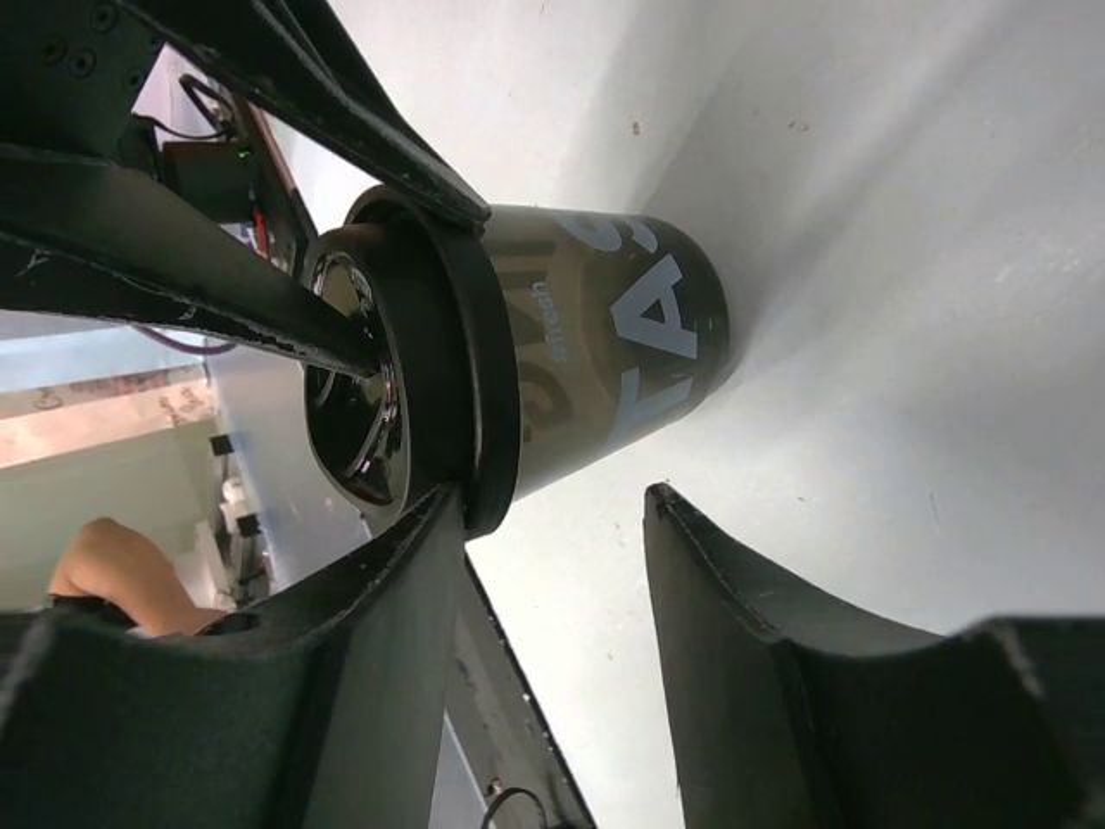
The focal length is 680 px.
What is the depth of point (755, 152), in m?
0.184
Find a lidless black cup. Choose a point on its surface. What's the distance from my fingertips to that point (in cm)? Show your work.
Where the fingertips would meet: pixel (555, 495), depth ≈ 14.9 cm
Lidless black cup: pixel (539, 341), depth ≈ 14.7 cm
Ahead = object depth - fingertip depth = 14.7 - 14.9 = -0.2 cm
Right of the fingertips ≈ -0.3 cm
Down from the fingertips ≈ -3.4 cm
Total distance = sqrt(ahead^2 + right^2 + down^2) = sqrt((-0.2)^2 + (-0.3)^2 + (-3.4)^2) = 3.4 cm
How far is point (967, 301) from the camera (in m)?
0.149
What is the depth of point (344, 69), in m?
0.144
